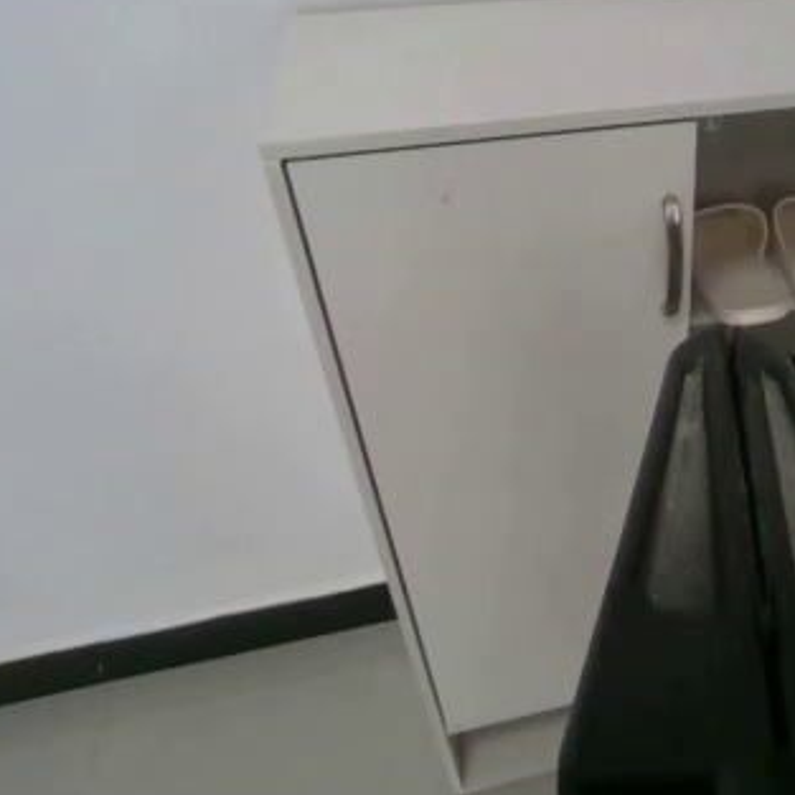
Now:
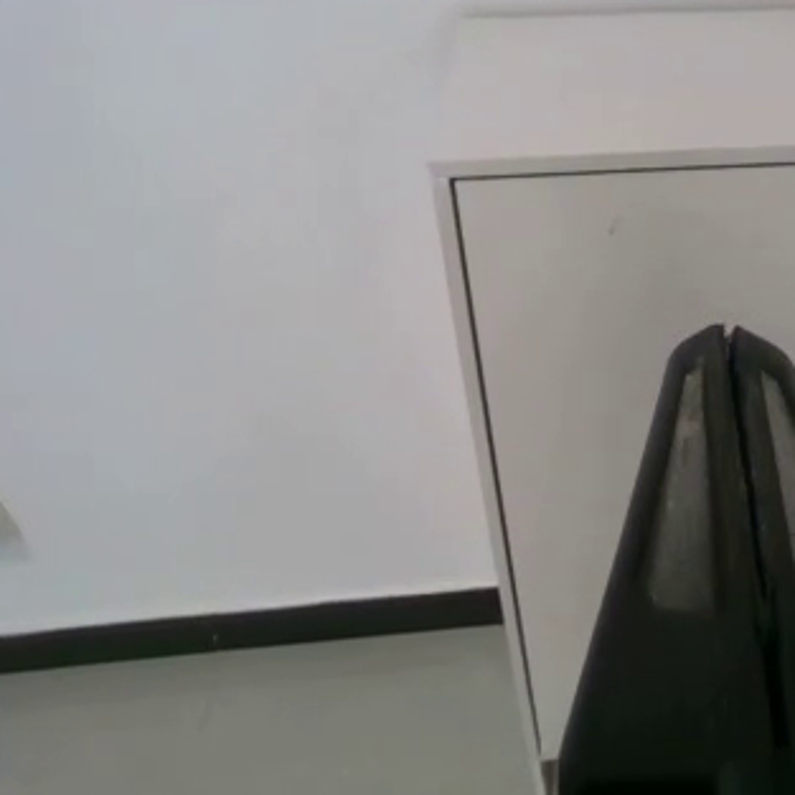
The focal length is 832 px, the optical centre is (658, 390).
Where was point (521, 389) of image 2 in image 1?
[378, 361]
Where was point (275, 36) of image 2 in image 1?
[97, 42]
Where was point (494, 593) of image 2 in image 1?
[383, 588]
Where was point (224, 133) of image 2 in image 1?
[54, 143]
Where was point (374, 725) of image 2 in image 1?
[279, 732]
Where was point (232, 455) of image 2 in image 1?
[98, 475]
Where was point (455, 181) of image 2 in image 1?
[287, 163]
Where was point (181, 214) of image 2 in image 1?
[15, 229]
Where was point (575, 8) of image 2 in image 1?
[402, 2]
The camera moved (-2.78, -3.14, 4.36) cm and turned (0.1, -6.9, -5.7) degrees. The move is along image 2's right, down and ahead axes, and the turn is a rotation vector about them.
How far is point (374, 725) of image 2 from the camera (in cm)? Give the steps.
Match in image 1: (279, 732)
Lens distortion: small
With the camera's turn undone = (279, 732) rotated by (-0.1, 6.9, 5.7) degrees = (364, 685)
Disparity in y = 685 - 725 = -40 px
Pixels from centre = 685 - 390 = 295 px
Depth = (focal length · move down - pixels from centre · move ahead) / disparity = (832 · (-3.14) - 295 · 4.36) / (-40) = (-2612.48 - 1286.2) / (-40) = -3898.68 / (-40) = 97.5 cm
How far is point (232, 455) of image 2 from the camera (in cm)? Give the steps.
Match in image 1: (98, 475)
Lens distortion: small
With the camera's turn undone = (98, 475) rotated by (-0.1, 6.9, 5.7) degrees = (228, 423)
Disparity in y = 423 - 455 = -32 px
Pixels from centre = 423 - 390 = 33 px
Depth = (focal length · move down - pixels from centre · move ahead) / disparity = (832 · (-3.14) - 33 · 4.36) / (-32) = (-2612.48 - 143.88) / (-32) = -2756.36 / (-32) = 86.1 cm
